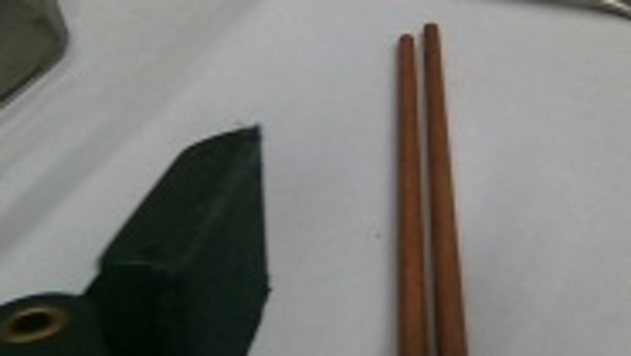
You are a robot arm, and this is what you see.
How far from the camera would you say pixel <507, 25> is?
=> Somewhere near 0.209 metres.
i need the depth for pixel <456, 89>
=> It's roughly 0.196 metres from the lens.
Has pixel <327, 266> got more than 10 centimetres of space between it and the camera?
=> Yes
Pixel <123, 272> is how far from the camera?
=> 0.072 metres.
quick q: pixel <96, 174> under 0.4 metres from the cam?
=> Yes
